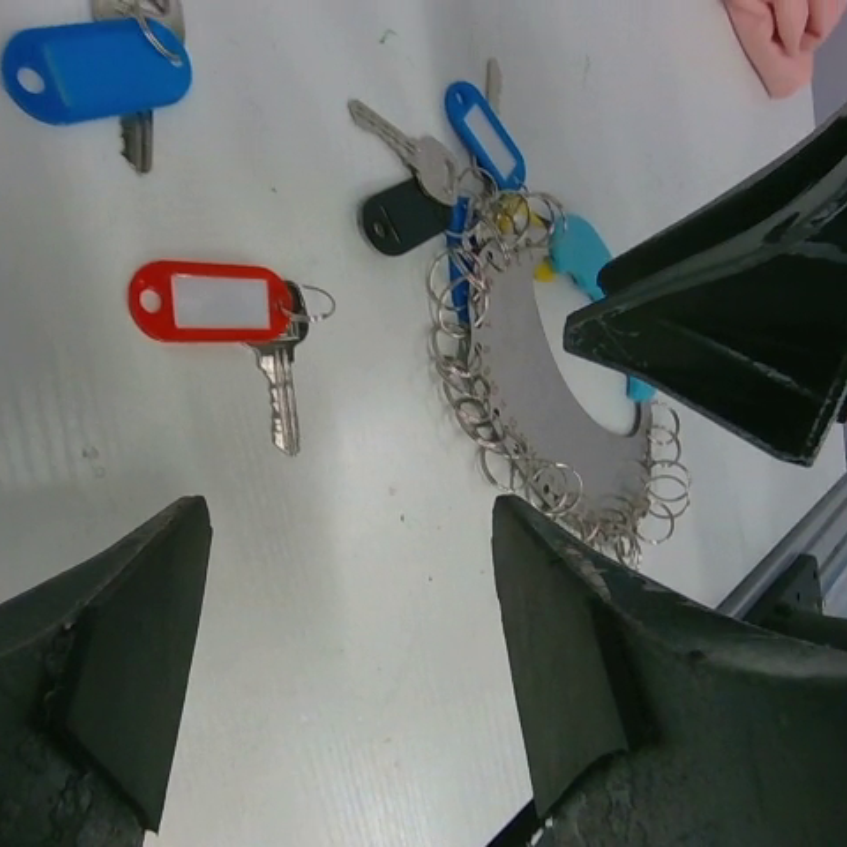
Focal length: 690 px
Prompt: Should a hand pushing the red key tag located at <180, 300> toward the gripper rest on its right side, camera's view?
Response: No.

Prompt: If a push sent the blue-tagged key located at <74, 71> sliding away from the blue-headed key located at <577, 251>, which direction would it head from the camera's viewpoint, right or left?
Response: Left.

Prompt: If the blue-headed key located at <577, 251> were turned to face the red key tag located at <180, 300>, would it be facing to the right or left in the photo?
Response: Left.

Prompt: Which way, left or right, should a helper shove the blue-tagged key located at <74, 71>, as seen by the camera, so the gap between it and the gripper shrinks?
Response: Right.

